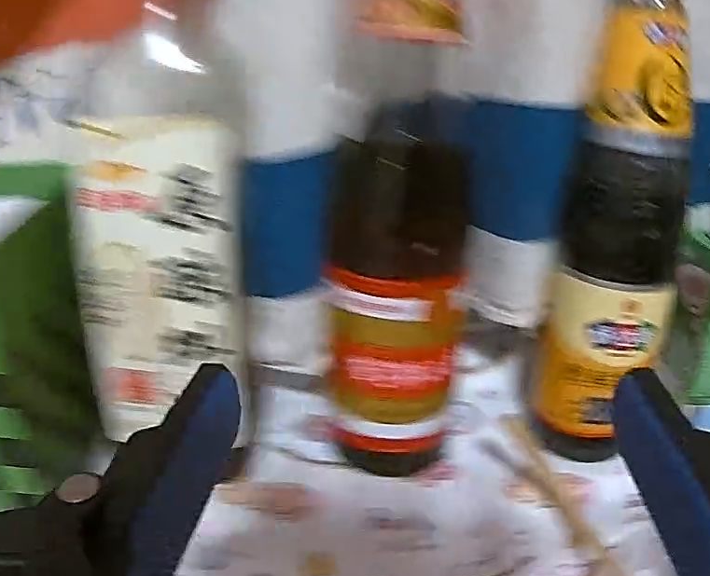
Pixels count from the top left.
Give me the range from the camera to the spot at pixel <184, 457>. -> The depth is 96 mm.
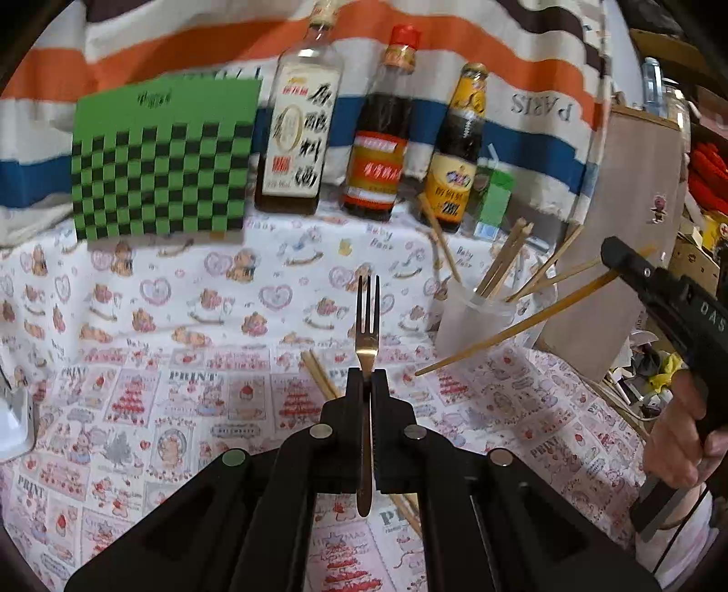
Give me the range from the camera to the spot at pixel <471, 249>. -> The depth is 358 mm.
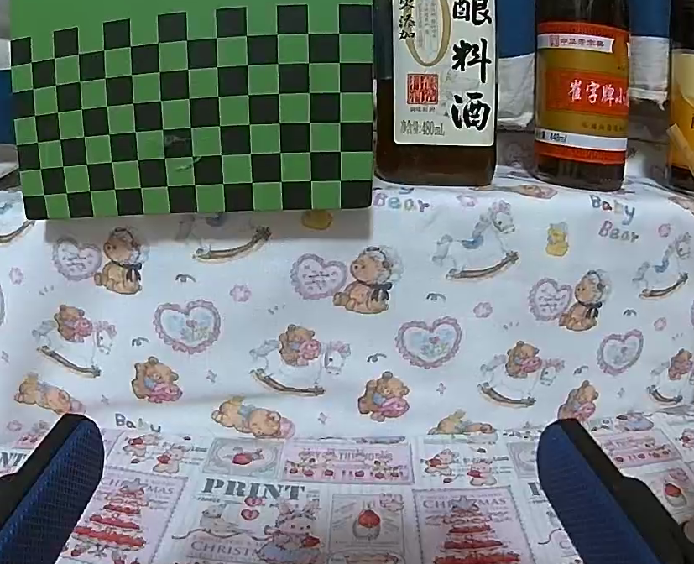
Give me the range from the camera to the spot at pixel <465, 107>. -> The depth is 271 mm.
